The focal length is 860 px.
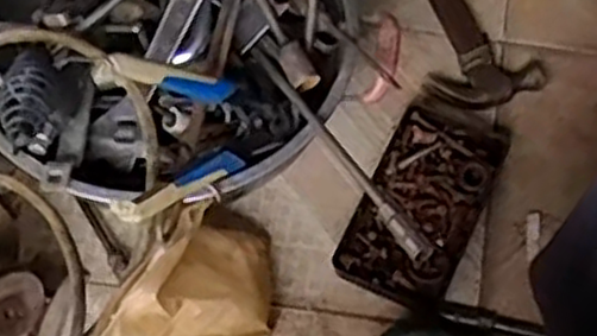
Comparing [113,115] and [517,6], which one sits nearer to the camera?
[113,115]

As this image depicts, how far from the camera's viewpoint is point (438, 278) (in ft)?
2.471

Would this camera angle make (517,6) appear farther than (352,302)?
Yes

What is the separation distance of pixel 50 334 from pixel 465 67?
46.6 cm

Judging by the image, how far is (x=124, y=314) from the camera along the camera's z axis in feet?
2.091

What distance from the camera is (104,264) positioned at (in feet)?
2.622

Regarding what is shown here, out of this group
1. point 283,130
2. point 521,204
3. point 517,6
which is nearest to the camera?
point 283,130

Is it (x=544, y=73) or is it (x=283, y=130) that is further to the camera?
(x=544, y=73)

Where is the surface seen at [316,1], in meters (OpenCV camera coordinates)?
(0.017, -0.146, 0.759)

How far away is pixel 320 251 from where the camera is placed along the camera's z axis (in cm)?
79.8

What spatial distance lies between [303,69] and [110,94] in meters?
0.168

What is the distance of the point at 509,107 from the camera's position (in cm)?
85.1

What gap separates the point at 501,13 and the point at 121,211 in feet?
1.625

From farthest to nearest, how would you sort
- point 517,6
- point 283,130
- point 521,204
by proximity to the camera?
point 517,6, point 521,204, point 283,130

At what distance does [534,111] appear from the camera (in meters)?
0.849

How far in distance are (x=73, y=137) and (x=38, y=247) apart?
138 mm

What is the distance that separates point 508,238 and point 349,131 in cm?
19.0

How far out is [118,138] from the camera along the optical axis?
725 mm

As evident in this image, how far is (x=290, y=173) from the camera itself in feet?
2.737

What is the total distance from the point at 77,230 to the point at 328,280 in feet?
0.785

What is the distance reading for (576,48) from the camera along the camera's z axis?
90.0cm

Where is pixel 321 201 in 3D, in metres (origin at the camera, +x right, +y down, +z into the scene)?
(0.023, 0.032, 0.822)

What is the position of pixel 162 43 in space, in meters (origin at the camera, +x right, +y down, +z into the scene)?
(-0.111, -0.103, 0.729)
